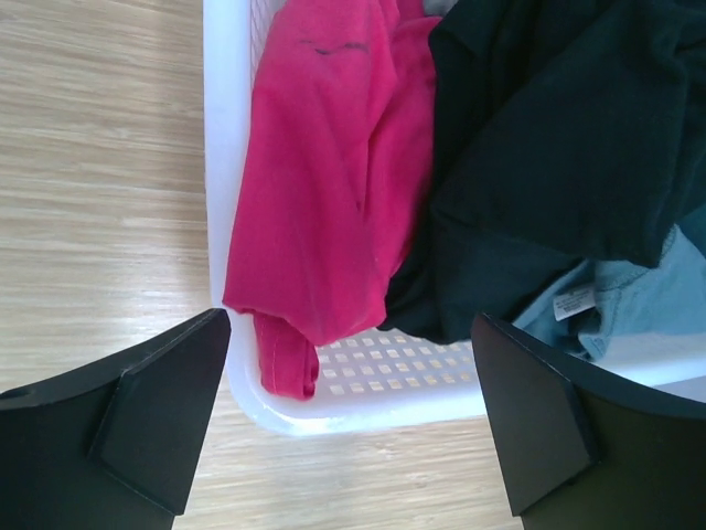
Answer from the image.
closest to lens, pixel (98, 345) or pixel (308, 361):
Pixel (308, 361)
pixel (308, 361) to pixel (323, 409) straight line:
0.035 m
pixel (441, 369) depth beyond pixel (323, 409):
0.041 m
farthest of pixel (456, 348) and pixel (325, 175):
Pixel (456, 348)
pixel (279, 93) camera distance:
0.175 m
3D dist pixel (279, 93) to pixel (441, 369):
0.164 m
